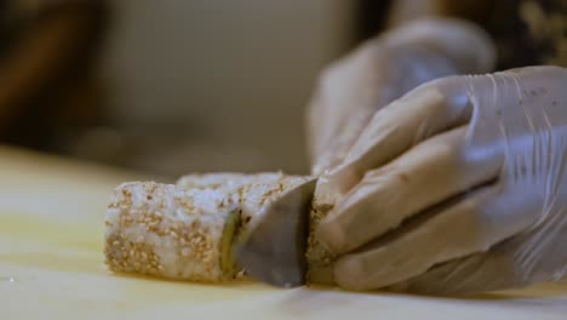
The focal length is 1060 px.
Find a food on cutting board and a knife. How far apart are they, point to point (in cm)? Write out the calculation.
Food on cutting board: at (187, 222), depth ≈ 42.3 cm
Knife: at (279, 240), depth ≈ 40.1 cm
Gap in the image plane ≈ 3.7 cm
Depth gap = 42.3 - 40.1 = 2.2 cm
Distance = √(gap in the image plane² + depth gap²) = √(3.7² + 2.2²) = 4.3 cm
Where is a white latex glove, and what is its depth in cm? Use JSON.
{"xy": [388, 80], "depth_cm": 60.3}
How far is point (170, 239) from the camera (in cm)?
42.2
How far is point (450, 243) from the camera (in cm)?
40.4
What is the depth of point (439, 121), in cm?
40.7
